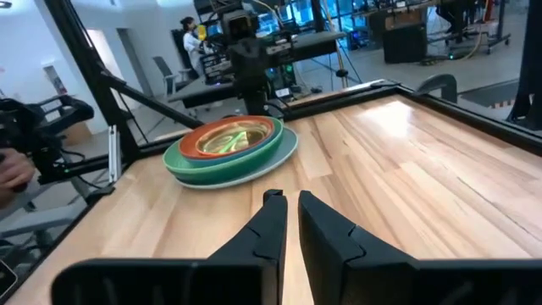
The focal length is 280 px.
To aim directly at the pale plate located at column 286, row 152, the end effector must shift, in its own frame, down.
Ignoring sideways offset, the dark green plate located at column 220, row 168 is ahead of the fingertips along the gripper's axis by 32.4cm.
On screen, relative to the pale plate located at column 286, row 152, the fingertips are lower.
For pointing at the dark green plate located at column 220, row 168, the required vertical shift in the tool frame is down.
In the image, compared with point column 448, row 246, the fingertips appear higher.
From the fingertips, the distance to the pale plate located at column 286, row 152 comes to 40.0cm.
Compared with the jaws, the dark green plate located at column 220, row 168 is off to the left.
